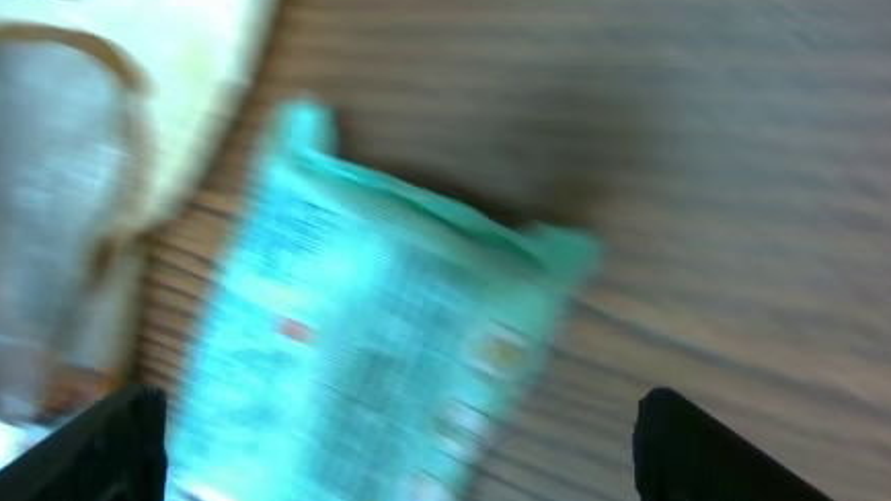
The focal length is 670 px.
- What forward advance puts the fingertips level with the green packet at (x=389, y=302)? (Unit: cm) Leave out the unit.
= 4.7
